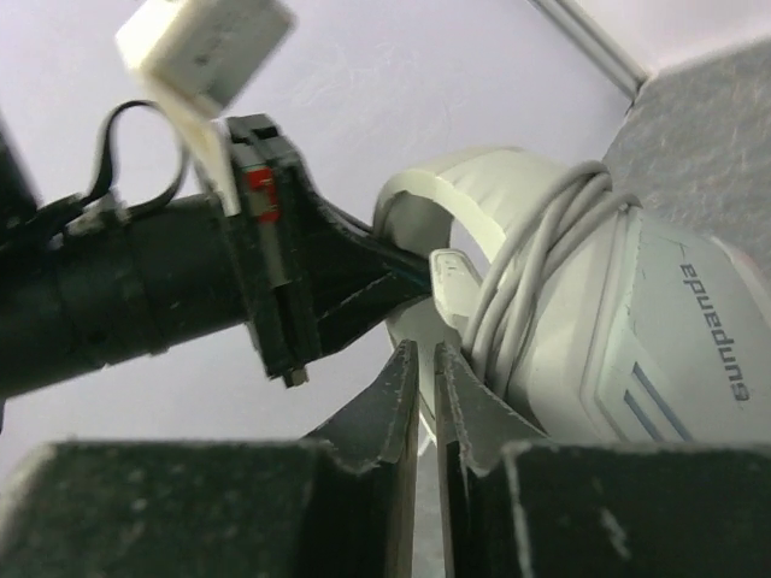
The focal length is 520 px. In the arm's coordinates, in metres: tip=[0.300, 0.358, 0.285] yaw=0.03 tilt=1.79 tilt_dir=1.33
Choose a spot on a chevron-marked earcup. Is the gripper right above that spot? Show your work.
Chevron-marked earcup: at (695, 349)
Where the gripper would land: right of the picture
Error right in the picture: about 0.052 m (measured in the arm's xy plane; from this camera angle, the point appears left of the landing spot)
Error up in the picture: about -0.016 m
Picture right, in the arm's axes = (cos(yaw), sin(yaw)) = (cos(0.03), sin(0.03)) = (1.000, 0.030)
Picture up, in the arm's axes = (-sin(yaw), cos(yaw)) = (-0.030, 1.000)
Move = error right * picture right + error up * picture up = 0.052 * (1.000, 0.030) + (-0.016) * (-0.030, 1.000) = (0.052, -0.014) m
New position = tip + move = (0.300, 0.358) + (0.052, -0.014) = (0.352, 0.344) m
Distance to move = sqrt(0.052^2 + (-0.014)^2) = 0.054 m
Lined up (within 0.02 m)? 0.054 >= 0.02, so no
